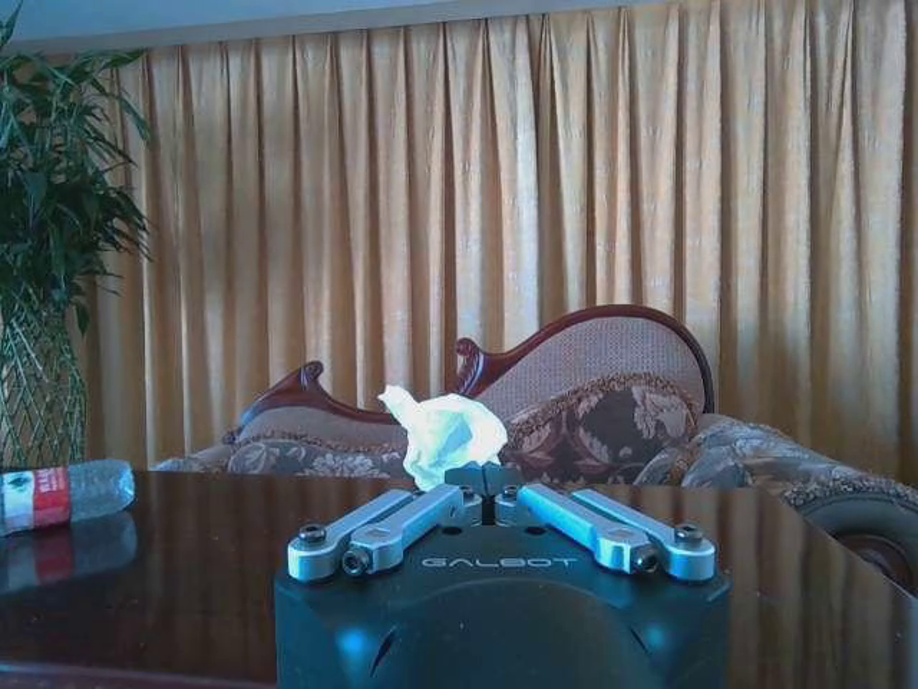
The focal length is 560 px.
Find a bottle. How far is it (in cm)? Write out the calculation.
Position in the image: (39, 498)
Opposite edges: (59, 468), (69, 519)
Apparent size = sqrt((69 - 59)**2 + (519 - 468)**2) = 52 px
Physical size ~ 5.6 cm
Depth = focal length * physical size / apparent size = 560 * 5.6 / 52 = 60.3 cm
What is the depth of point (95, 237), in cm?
211.5
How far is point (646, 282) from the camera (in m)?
2.405
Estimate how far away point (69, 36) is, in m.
2.402
